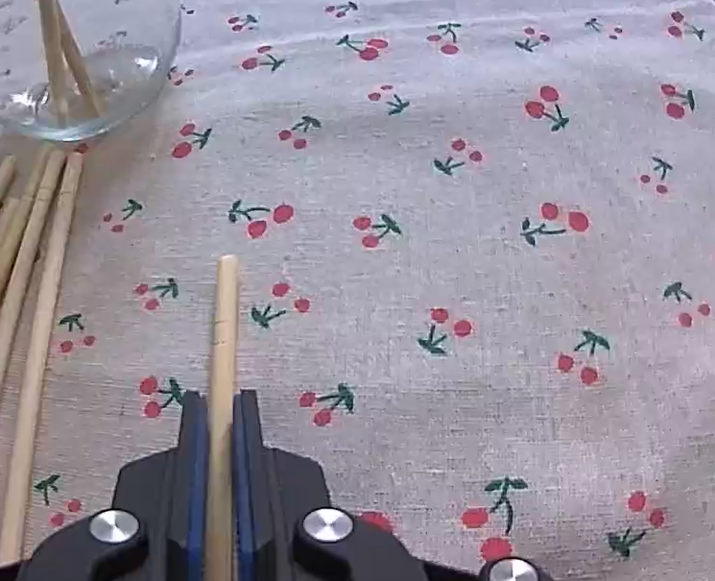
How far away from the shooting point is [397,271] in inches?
5.76

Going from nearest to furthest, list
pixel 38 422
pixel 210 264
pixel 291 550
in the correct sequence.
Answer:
pixel 291 550 < pixel 38 422 < pixel 210 264

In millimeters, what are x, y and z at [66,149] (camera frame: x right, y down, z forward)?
(-102, -51, 188)

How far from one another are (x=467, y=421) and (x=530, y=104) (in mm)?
100

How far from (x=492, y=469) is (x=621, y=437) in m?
0.03

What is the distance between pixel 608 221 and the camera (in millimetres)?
146

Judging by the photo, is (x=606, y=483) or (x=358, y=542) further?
(x=606, y=483)

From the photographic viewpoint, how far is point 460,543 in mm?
110

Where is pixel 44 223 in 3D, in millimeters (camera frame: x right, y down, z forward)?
(-99, -21, 169)

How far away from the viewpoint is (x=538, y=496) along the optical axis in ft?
0.37

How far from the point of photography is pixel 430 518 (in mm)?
114

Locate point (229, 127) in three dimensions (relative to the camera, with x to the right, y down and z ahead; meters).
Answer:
(-0.040, -0.052, 0.180)

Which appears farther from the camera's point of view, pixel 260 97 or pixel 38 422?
pixel 260 97

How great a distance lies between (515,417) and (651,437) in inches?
1.26

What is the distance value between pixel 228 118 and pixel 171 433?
0.340 ft

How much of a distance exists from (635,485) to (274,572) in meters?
0.08

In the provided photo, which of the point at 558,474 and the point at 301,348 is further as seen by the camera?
the point at 301,348

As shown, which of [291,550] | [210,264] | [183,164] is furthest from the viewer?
[183,164]

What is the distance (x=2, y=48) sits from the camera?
0.15m

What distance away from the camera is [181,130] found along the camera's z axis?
0.600 feet

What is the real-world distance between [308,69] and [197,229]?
0.232 ft

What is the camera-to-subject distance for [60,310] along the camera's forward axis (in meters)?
0.15

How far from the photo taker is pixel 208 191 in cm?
16.8
